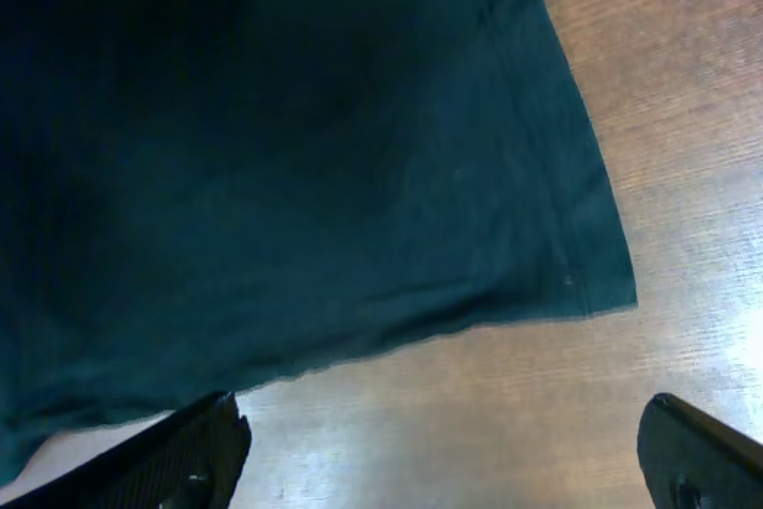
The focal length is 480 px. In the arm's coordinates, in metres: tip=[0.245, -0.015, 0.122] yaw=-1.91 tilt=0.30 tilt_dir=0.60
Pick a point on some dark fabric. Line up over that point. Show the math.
Dark fabric: at (294, 189)
Spot straight below the gripper: (513, 251)
Error right in the picture ≈ -0.111 m
Error up in the picture ≈ 0.024 m
Picture right, in the arm's axes = (cos(yaw), sin(yaw)) = (cos(-1.91), sin(-1.91)) = (-0.333, -0.943)
Picture up, in the arm's axes = (-sin(yaw), cos(yaw)) = (0.943, -0.333)
Move = error right × picture right + error up × picture up = -0.111 × (-0.333, -0.943) + 0.024 × (0.943, -0.333) = (0.060, 0.097) m
New position = tip + move = (0.245, -0.015) + (0.060, 0.097) = (0.305, 0.082) m
Distance to move = √(0.060² + 0.097²) = 0.114 m
Lined up to begin with (within 0.02 m)? 0.114 ≥ 0.02, so no
